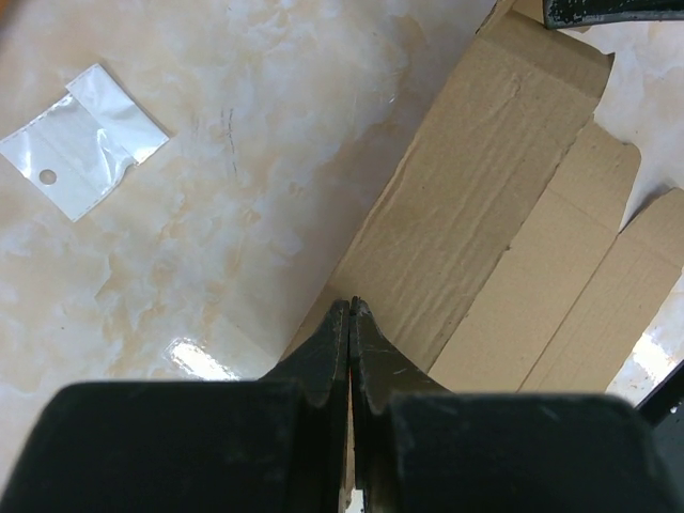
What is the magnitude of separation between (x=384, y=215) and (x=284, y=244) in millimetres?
101

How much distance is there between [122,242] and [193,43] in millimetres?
115

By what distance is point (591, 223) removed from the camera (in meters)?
0.255

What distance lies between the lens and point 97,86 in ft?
0.700

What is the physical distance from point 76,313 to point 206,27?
0.174m

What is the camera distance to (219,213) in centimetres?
23.5

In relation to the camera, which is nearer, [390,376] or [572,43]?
[390,376]

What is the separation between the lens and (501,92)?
14.6 centimetres

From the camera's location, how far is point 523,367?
10.45 inches

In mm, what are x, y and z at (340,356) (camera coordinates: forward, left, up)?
(93, 2, -22)

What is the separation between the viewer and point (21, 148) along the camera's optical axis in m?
0.211

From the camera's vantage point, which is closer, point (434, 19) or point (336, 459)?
point (336, 459)

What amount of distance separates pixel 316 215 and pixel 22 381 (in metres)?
0.195

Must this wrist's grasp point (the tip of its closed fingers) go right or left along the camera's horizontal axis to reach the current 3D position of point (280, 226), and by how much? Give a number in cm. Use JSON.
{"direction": "left", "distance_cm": 3.9}

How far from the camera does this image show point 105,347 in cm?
24.0

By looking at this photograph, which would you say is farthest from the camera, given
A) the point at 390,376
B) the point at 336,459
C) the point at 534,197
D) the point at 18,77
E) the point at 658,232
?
the point at 658,232

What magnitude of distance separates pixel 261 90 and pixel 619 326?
263 mm

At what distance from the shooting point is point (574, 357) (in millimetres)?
267

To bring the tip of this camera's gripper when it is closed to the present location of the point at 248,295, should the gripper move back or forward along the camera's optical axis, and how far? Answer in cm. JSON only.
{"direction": "forward", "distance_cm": 9.4}

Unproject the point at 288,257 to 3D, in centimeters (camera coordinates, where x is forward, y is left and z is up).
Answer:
(24.2, 3.4, 0.0)

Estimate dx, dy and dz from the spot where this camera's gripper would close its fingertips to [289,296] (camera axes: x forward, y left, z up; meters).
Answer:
(0.096, 0.035, -0.004)

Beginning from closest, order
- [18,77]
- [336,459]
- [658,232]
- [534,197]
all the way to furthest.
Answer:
[336,459]
[534,197]
[18,77]
[658,232]

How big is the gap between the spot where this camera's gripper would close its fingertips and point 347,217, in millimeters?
102

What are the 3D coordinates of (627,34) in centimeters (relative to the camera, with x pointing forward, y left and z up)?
(24.1, -16.4, 13.0)

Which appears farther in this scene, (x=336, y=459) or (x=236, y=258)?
(x=236, y=258)

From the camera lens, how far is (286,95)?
8.99 inches

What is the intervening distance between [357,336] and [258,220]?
14.6cm
